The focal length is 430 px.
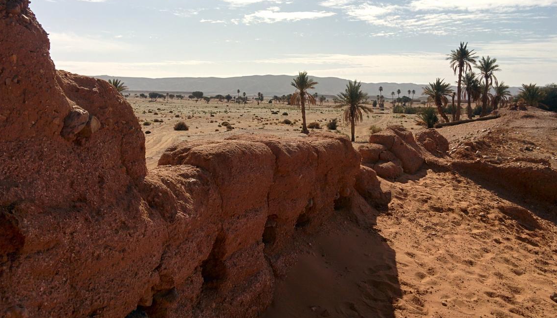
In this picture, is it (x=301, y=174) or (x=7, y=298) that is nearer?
(x=7, y=298)

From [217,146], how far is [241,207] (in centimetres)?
76

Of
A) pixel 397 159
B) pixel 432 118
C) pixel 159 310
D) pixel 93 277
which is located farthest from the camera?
pixel 432 118

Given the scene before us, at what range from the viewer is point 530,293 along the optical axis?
23.5 ft

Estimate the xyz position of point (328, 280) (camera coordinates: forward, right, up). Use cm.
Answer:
(610, 72, -173)

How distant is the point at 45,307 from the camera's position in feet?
9.20

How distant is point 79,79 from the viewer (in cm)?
401

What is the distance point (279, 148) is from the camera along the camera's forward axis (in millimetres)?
5780

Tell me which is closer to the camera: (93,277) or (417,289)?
(93,277)

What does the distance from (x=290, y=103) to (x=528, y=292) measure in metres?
23.0

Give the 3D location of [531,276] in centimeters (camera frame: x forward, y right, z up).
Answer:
(787, 467, -217)

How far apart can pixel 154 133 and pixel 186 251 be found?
2589cm

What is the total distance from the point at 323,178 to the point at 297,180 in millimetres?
1304

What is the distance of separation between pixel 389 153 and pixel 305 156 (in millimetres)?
7246

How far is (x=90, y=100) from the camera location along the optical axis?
150 inches

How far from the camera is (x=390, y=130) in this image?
1438 cm

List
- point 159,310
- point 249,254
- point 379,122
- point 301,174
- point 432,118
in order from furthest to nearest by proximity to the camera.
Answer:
1. point 379,122
2. point 432,118
3. point 301,174
4. point 249,254
5. point 159,310

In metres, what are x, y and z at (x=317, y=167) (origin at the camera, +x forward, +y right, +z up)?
(6.89, 0.62, -0.13)

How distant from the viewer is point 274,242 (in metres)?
5.96

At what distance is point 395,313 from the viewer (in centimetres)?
583

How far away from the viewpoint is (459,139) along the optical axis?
19394 millimetres

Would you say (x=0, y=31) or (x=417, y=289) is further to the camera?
(x=417, y=289)

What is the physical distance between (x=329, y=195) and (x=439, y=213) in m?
3.96
